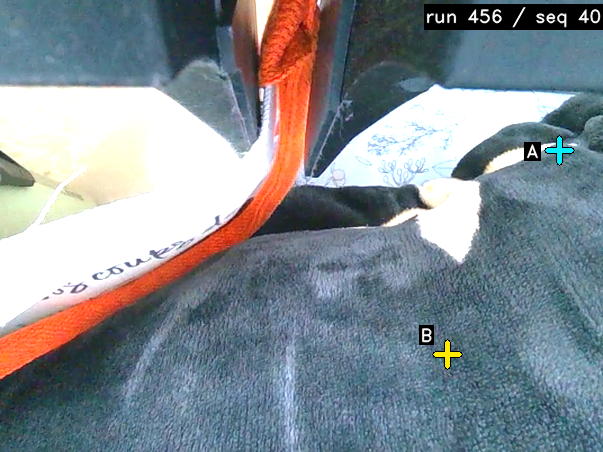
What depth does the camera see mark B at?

It's 13.0 centimetres away.

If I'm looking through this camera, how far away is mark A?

I'd say 20.7 centimetres.

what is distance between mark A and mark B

roughly 13.1 centimetres

